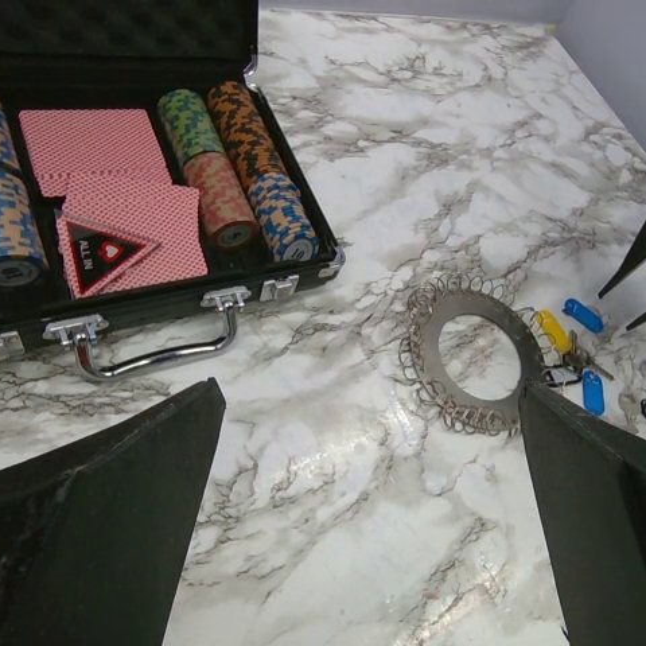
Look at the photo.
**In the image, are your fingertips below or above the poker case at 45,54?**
In the image, the fingertips are below the poker case at 45,54.

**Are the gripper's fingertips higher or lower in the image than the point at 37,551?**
In the image, the gripper's fingertips appear higher than the point at 37,551.

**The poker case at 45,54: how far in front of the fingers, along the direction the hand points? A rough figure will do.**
Only counting the approach direction, the poker case is forward of the fingertip plane by 34 centimeters.

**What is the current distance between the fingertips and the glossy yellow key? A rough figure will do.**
The distance from the fingertips to the glossy yellow key is 41 centimeters.

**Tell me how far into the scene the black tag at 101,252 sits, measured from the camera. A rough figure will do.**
The distance from the camera to the black tag at 101,252 comes out to 36 centimeters.

